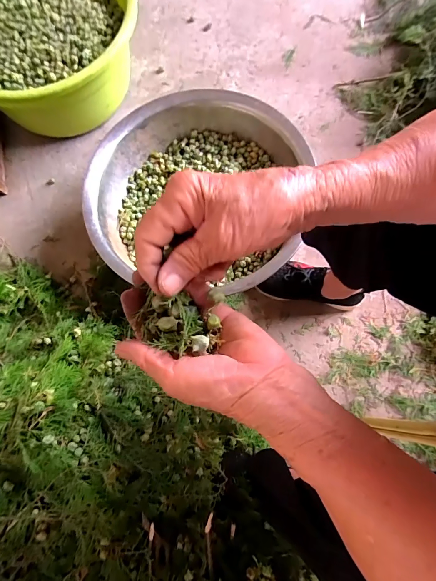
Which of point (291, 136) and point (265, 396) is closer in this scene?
point (265, 396)

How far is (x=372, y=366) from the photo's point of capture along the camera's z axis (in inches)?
26.09

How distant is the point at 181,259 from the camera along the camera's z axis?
0.215m

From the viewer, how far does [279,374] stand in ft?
0.702

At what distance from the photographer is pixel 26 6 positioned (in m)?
0.791

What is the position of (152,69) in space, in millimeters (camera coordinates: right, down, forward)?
(-177, -587, 945)

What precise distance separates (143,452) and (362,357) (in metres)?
0.480

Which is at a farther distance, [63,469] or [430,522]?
[63,469]

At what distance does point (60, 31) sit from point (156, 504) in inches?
39.05

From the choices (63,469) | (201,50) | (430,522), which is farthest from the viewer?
(201,50)

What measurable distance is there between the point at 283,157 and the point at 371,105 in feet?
1.059

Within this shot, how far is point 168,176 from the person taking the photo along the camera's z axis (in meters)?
0.762

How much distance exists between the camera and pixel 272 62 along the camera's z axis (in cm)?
92.6

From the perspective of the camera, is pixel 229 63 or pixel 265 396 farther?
pixel 229 63

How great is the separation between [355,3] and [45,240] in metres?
1.041

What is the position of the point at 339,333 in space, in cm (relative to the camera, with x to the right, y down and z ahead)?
(26.5, 10.1, 69.6)

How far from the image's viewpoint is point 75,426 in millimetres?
525

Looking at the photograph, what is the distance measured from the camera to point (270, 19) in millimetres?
971

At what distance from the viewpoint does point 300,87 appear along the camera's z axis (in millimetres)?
902

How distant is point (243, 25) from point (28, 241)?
814 millimetres

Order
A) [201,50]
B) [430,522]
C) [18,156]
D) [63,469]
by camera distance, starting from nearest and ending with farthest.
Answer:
[430,522] < [63,469] < [18,156] < [201,50]

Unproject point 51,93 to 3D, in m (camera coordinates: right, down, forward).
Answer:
(-0.339, -0.391, 0.701)

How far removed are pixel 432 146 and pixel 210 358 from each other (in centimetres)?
20.9
